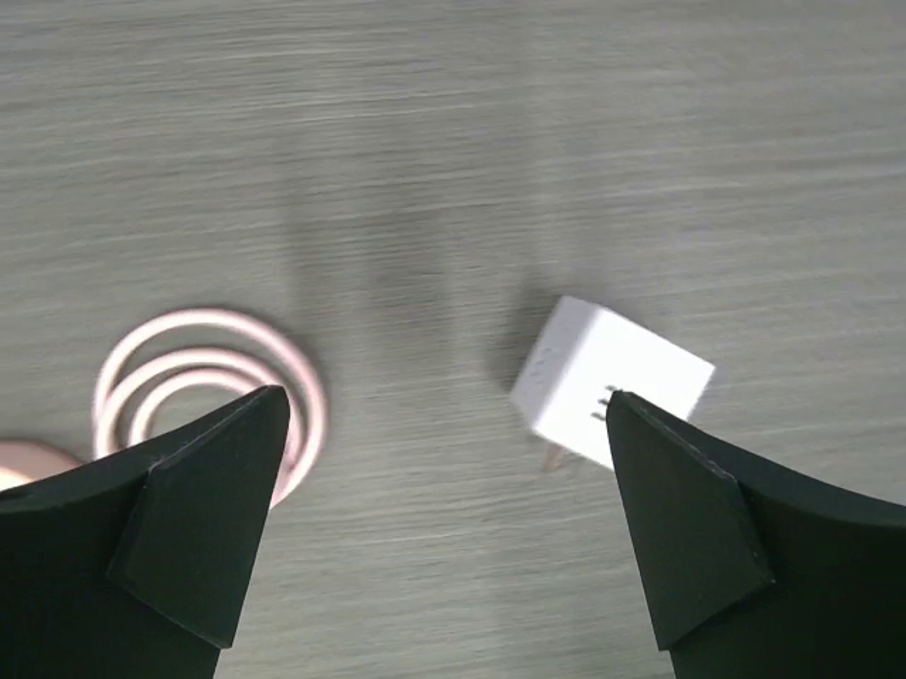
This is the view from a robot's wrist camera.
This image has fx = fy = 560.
The left/right gap between the gripper fingers and the white square socket adapter measures 57 mm right.
Projected onto the approach axis, the distance from the fingertips to the white square socket adapter comes to 59 mm.
